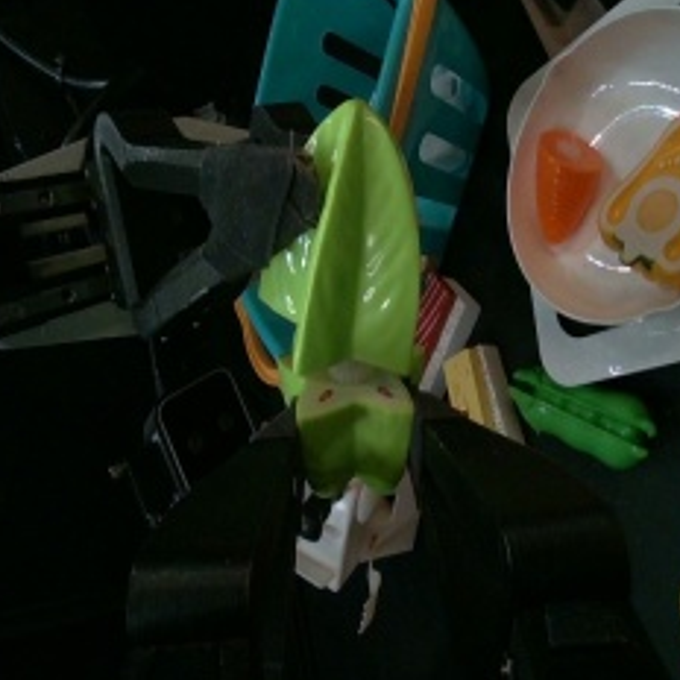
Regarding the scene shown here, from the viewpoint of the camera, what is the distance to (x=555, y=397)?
32.6 centimetres

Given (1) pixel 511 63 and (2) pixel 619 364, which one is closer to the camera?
(2) pixel 619 364

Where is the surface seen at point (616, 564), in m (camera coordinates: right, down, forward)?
(0.044, 0.027, 0.072)

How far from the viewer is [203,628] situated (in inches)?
2.74

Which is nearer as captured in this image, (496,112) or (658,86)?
(658,86)

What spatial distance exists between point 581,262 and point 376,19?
297 mm

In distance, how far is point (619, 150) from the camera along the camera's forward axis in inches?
11.26

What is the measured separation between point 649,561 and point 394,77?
289 millimetres

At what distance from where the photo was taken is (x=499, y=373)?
1.259ft

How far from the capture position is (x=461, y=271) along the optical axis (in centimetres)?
42.6

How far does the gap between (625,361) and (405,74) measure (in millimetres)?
199

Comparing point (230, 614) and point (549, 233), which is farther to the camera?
point (549, 233)

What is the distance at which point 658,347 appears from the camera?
267mm

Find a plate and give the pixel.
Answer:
(658, 139)

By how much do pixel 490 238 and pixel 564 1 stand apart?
14.6cm

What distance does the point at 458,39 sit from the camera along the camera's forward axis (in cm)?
36.0

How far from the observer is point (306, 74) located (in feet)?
1.598

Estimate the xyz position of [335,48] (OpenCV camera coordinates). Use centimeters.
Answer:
(-0.5, -23.3, 48.7)
